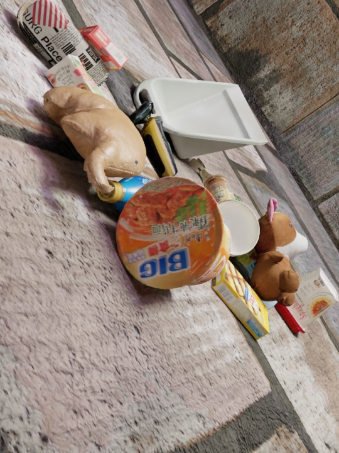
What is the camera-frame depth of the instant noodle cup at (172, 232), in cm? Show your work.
Edge pixels: (116, 234), (229, 234)
True span parallel to the image plane ≈ 15.9 cm
Apparent span = 229 - 116 = 113 px
Focal length ≈ 580 px
Depth = focal length × true span / apparent span = 580 × 15.9 / 113 = 81.6 cm
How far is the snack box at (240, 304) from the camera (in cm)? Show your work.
Edge pixels: (219, 272), (268, 333)
True span parallel to the image plane ≈ 14.4 cm
Apparent span = √((268 - 219)² + (333 - 272)²) = 78 px
Depth = focal length × true span / apparent span = 580 × 14.4 / 78 = 107.1 cm
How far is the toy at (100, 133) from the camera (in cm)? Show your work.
Edge pixels: (50, 89), (111, 191)
True span parallel to the image plane ≈ 16.2 cm
Apparent span = √((111 - 50)² + (191 - 89)²) = 119 px
Depth = focal length × true span / apparent span = 580 × 16.2 / 119 = 79.0 cm
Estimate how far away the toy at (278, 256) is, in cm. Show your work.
Edge pixels: (276, 200), (263, 301)
True span parallel to the image plane ≈ 20.8 cm
Apparent span = √((276 - 263)² + (301 - 200)²) = 102 px
Depth = focal length × true span / apparent span = 580 × 20.8 / 102 = 118.3 cm
